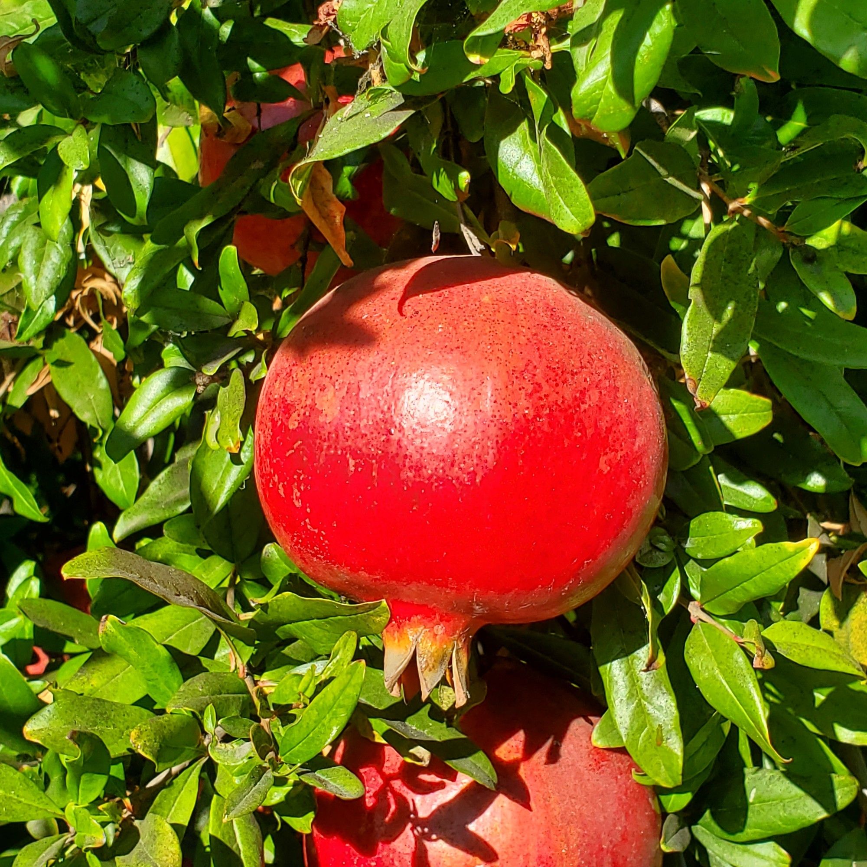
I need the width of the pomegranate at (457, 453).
Around 3.6 in across.

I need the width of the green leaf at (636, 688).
Best guess: 0.6 in.

